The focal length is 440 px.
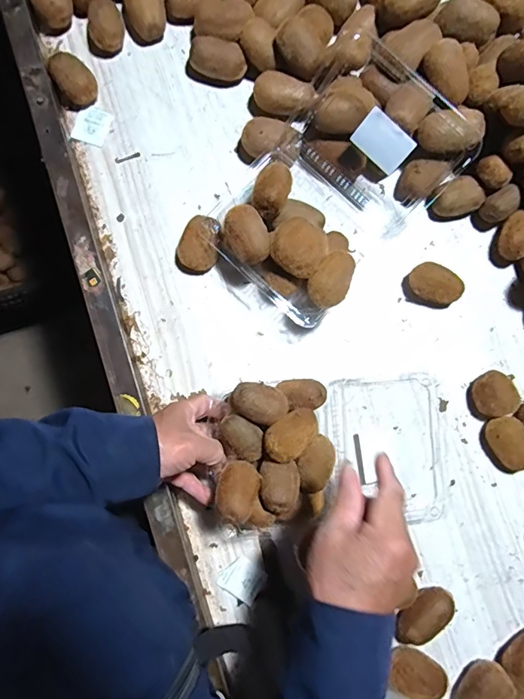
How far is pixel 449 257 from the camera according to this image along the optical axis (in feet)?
1.805

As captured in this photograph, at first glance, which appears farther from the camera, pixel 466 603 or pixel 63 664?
pixel 466 603

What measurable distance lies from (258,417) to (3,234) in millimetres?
1055

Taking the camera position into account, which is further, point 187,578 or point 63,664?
point 187,578

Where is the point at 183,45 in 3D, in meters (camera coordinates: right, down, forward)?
(-0.101, -0.390, 0.567)

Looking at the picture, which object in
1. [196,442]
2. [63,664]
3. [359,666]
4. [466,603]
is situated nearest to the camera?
[63,664]

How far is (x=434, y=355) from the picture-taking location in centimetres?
53.5

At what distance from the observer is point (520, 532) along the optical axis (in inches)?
20.55

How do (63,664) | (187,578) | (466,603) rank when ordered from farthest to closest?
(466,603)
(187,578)
(63,664)

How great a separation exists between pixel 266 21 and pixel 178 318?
1.237 ft

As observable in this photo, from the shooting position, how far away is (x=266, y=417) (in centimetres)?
43.6

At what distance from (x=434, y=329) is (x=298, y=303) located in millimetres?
169

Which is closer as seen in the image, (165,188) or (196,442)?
(196,442)

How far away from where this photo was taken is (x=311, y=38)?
0.507m

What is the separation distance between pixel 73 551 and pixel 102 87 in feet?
1.743

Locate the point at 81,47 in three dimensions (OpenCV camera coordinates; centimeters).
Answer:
(-23.3, -38.9, 57.0)

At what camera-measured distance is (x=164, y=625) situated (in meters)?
0.298

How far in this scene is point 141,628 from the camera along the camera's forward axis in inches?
10.63

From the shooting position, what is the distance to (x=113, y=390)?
1.542ft

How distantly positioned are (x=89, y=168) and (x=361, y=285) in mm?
358

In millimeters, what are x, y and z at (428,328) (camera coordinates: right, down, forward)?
(203, -26, 537)

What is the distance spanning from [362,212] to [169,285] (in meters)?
0.254

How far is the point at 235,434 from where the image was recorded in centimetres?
44.1
